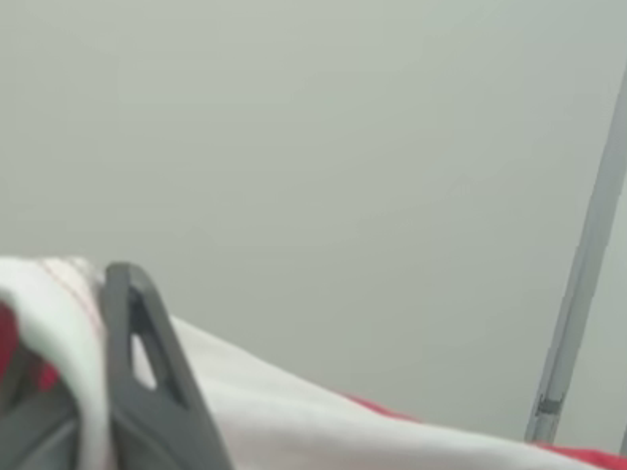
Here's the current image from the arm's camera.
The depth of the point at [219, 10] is 734 millimetres.
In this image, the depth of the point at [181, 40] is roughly 712 millimetres.
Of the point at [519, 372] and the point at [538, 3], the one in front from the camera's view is the point at [538, 3].
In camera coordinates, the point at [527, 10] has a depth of 1045 millimetres.
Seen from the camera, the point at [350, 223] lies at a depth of 916 millimetres.
